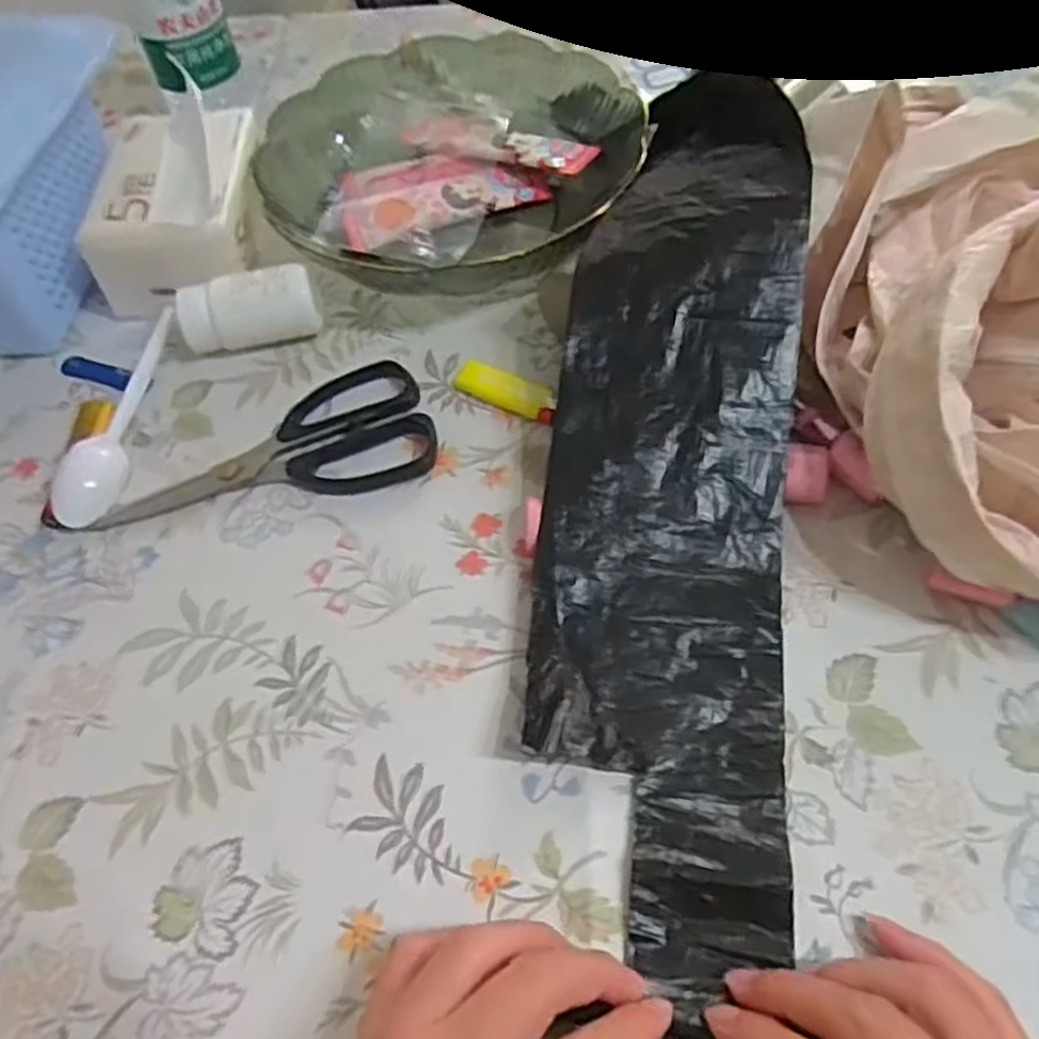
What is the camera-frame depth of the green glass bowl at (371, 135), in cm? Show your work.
Opposite edges: (260, 198), (649, 128)
Physical span across the line of sight ~ 25.6 cm
Span in pixels = sqrt((649 - 260)**2 + (198 - 128)**2) = 395 px
Focal length ~ 830 px
Distance = focal length * physical span / span in pixels = 830 * 25.6 / 395 = 53.8 cm
